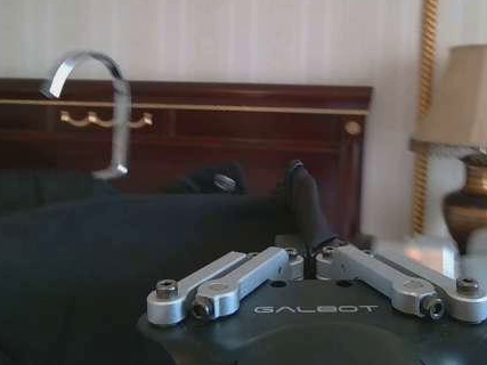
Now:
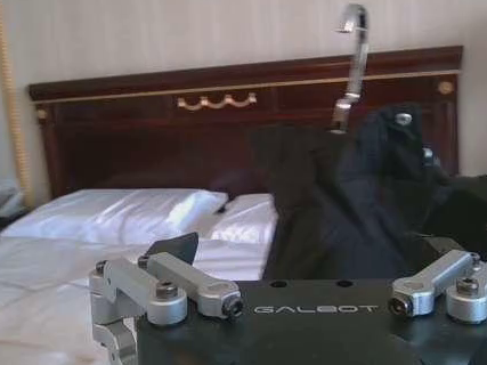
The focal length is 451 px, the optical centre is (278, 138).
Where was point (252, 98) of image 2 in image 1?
[147, 119]
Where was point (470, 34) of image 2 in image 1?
[380, 76]
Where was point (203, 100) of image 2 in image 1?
[91, 116]
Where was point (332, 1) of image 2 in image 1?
[244, 26]
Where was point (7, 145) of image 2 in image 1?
out of view
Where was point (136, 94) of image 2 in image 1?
[11, 101]
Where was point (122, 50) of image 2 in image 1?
[1, 50]
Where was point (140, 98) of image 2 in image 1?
[16, 106]
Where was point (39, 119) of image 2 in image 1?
out of view
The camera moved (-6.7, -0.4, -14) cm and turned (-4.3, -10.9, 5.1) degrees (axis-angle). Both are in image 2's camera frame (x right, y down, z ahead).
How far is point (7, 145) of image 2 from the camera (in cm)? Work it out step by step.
Same point in image 1: out of view, so can't triangulate
Depth ~ 236.7 cm
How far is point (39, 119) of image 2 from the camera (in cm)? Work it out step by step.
Same point in image 1: out of view, so can't triangulate
Depth ~ 217.0 cm
